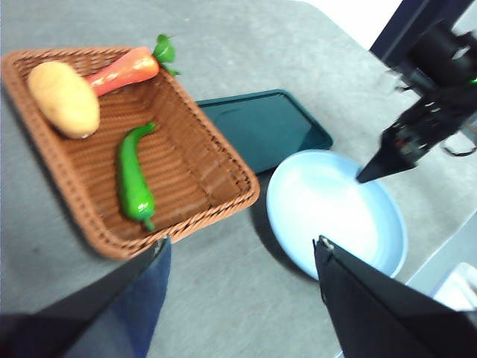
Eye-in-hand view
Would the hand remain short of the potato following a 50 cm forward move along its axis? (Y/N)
N
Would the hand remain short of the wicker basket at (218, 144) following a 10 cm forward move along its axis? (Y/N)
Y
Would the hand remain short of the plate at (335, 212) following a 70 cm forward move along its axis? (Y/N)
N
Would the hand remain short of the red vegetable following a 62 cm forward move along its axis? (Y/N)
N
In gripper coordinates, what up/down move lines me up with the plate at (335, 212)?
down 14.5 cm
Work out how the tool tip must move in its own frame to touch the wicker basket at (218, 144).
left 3.3 cm, down 3.5 cm and forward 29.9 cm
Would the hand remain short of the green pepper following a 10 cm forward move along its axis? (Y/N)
Y
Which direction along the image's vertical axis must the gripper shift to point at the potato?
up
